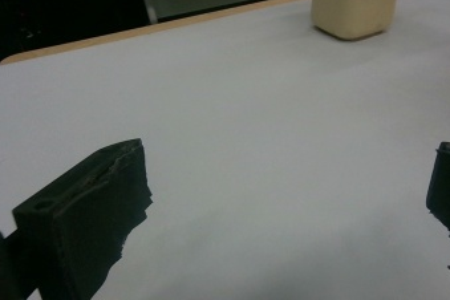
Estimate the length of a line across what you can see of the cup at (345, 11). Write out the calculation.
Physical size ≈ 9.8 cm
Opposite edges: (311, 11), (393, 11)
Size in the image = 393 − 311 = 82 px
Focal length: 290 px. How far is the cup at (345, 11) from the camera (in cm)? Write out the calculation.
Distance = focal length × physical size / size in the image = 290 × 9.8 / 82 = 34.7 cm
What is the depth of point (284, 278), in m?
0.143
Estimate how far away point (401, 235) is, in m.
0.157
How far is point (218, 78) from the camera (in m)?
0.297
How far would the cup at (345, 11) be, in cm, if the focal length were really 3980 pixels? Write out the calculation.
Distance = focal length × physical size / size in the image = 3980 × 9.8 / 82 = 475.7 cm
